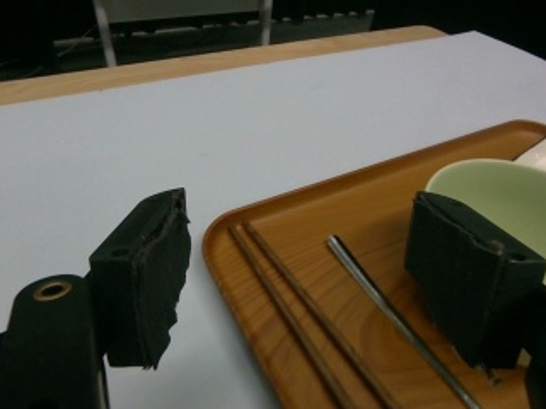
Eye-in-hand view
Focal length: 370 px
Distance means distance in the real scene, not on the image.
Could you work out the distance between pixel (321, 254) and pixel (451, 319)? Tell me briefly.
Estimated: 162 millimetres.
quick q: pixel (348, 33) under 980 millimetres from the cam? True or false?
False.
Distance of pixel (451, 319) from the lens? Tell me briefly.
Looks like 83 millimetres.
